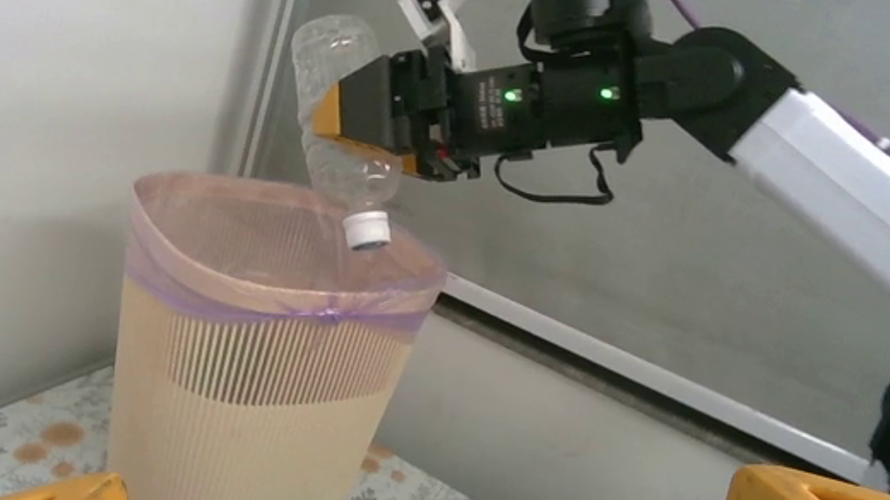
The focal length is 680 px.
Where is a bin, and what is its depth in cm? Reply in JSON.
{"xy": [249, 406], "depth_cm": 50.8}
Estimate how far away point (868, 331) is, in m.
0.712
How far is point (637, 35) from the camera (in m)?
0.404
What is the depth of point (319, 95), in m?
0.457
